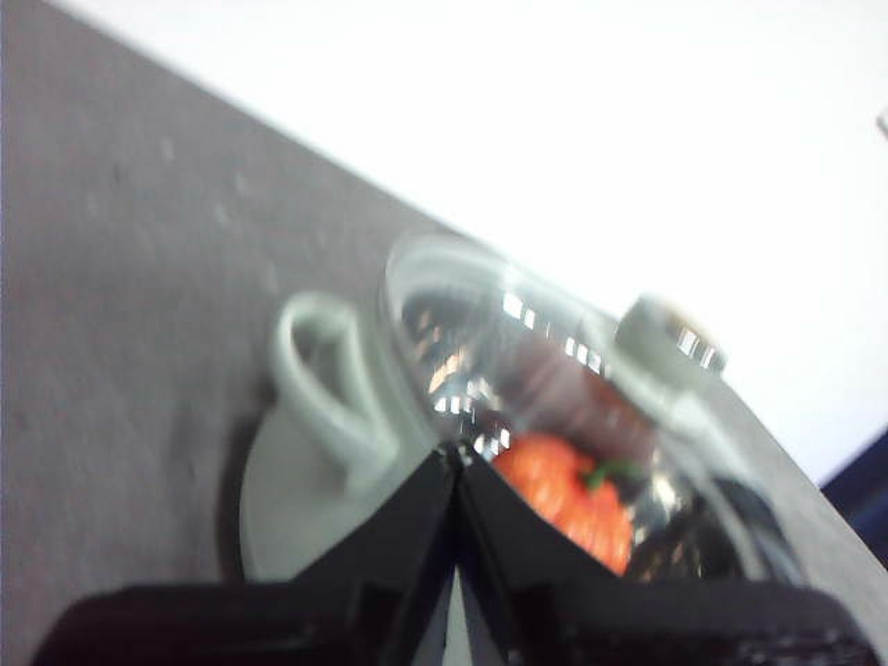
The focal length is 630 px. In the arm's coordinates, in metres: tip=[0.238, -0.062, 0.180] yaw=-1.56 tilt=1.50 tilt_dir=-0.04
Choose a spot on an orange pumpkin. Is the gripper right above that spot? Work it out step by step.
Orange pumpkin: pixel (569, 491)
Going straight down, the gripper lands: below the picture
Error right in the picture ~ 0.108 m
Error up in the picture ~ 0.128 m
Picture right, in the arm's axes = (cos(yaw), sin(yaw)) = (cos(-1.56), sin(-1.56)) = (0.011, -1.000)
Picture up, in the arm's axes = (-sin(yaw), cos(yaw)) = (1.000, 0.011)
Move = error right * picture right + error up * picture up = 0.108 * (0.011, -1.000) + 0.128 * (1.000, 0.011) = (0.129, -0.107) m
Goal = tip + move = (0.238, -0.062) + (0.129, -0.107) = (0.367, -0.169) m
Length of the move = sqrt(0.129**2 + (-0.107)**2) = 0.168 m
Lined up (within 0.02 m)? 0.168 >= 0.02, so no
